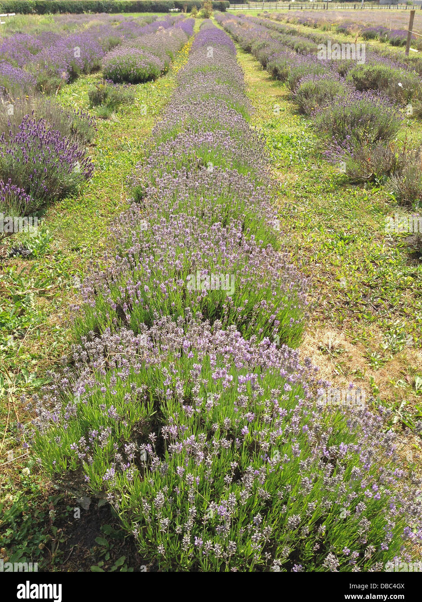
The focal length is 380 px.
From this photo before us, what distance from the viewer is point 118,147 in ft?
25.4

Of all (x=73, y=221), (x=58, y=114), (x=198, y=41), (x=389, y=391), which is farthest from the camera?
(x=198, y=41)

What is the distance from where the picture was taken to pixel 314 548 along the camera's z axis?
1.69 m

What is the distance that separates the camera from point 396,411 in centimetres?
301

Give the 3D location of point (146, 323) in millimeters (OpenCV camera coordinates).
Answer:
(-536, 187, 3141)

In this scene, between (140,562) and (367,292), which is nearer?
(140,562)

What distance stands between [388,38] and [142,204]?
25.9 m

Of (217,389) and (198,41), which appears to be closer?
(217,389)

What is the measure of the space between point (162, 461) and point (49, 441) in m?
0.63

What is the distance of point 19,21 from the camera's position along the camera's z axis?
21489 millimetres

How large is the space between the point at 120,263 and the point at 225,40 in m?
21.1

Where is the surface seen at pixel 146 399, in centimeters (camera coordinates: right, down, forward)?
(-44, 67, 255)

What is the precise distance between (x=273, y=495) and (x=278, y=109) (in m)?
11.2

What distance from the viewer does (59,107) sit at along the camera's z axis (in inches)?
276

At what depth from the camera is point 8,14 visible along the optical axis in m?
31.9

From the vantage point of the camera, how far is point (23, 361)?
3213mm

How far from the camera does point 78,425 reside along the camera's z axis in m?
2.14

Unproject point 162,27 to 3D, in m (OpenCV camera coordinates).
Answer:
(-3.05, -17.19, 23.76)

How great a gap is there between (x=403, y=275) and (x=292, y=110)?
8276 millimetres

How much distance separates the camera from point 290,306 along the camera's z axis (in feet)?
11.3

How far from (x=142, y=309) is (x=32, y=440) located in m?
1.28

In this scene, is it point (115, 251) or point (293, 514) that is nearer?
point (293, 514)

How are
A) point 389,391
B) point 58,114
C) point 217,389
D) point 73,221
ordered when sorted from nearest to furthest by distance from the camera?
1. point 217,389
2. point 389,391
3. point 73,221
4. point 58,114
